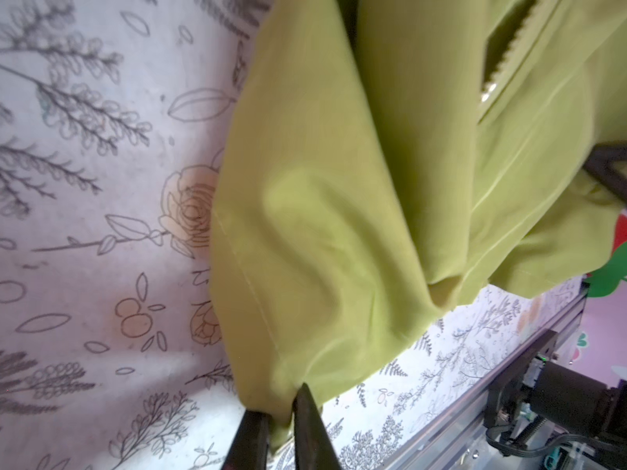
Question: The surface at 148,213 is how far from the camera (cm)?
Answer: 7.7

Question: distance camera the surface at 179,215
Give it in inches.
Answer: 3.3

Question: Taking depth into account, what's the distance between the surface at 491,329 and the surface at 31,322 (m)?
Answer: 0.345

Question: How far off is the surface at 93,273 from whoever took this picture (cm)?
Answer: 7.0

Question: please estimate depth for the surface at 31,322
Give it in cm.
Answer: 6.2

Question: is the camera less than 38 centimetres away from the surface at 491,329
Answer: yes

